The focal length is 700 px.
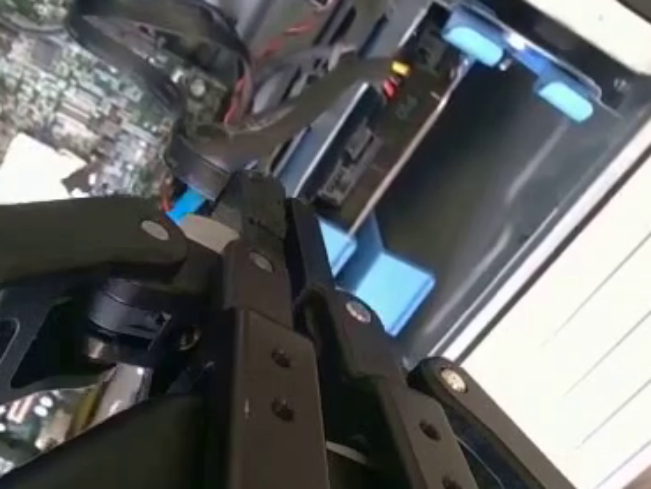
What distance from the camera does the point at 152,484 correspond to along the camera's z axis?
2.84 inches

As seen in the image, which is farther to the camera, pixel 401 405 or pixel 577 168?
pixel 577 168

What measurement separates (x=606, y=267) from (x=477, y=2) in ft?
0.898

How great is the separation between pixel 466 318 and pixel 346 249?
47mm

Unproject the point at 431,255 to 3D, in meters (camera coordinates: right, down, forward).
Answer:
(0.040, 0.004, 0.276)

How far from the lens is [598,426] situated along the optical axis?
0.492m

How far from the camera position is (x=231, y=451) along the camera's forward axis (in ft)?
0.237

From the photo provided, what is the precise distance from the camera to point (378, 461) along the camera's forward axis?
0.091 meters

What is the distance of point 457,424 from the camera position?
11.1 cm

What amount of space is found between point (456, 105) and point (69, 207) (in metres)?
0.242

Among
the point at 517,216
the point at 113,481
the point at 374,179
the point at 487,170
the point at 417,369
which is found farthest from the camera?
the point at 487,170

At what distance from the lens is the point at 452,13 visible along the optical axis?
0.639 feet

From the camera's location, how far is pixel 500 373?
0.462 metres

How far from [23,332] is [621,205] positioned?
381 millimetres

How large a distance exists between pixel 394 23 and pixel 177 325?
13.5 cm

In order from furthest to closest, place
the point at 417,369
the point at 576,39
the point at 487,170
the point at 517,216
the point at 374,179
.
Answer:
1. the point at 487,170
2. the point at 517,216
3. the point at 374,179
4. the point at 576,39
5. the point at 417,369

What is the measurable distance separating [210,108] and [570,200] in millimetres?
182

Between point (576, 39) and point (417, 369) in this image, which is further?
point (576, 39)

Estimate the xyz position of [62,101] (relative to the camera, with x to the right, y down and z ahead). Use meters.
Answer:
(-0.128, -0.070, 0.328)

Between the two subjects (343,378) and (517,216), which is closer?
(343,378)

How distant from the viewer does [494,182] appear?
0.263 m

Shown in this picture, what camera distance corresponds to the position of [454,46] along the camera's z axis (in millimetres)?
202

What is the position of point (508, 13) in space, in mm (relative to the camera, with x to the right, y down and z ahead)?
(49, -63, 197)
